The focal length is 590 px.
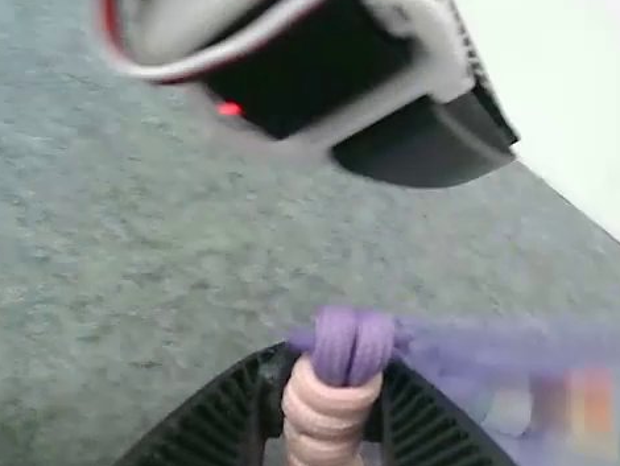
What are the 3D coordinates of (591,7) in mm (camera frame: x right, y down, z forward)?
(221, -178, 454)

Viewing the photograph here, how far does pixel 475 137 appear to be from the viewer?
13.7 cm

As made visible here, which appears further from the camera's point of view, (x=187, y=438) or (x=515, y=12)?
(x=515, y=12)

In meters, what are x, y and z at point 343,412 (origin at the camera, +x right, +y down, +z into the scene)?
(0.006, 0.032, 0.105)

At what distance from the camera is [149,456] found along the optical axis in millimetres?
90

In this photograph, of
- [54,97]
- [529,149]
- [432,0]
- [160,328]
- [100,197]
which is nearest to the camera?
[432,0]

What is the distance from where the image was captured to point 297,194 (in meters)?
0.414

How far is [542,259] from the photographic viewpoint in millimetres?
435

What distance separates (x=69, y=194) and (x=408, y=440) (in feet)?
1.021

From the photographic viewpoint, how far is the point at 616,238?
486mm

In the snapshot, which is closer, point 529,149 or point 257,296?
point 257,296

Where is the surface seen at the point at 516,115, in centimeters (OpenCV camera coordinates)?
(18.6, -10.6, 52.6)

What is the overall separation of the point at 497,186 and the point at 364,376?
41.6cm

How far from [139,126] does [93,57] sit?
87 mm

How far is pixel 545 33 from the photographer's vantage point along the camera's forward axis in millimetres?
486

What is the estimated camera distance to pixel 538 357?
0.362 meters

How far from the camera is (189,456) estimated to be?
9.2 cm

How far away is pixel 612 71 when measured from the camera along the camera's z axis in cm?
45.5

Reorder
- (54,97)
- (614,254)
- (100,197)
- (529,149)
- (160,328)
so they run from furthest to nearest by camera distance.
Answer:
(529,149) > (614,254) > (54,97) > (100,197) > (160,328)

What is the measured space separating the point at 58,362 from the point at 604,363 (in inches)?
12.58

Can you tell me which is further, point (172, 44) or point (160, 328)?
point (160, 328)

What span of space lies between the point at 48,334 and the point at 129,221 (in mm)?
87

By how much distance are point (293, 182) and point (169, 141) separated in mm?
88
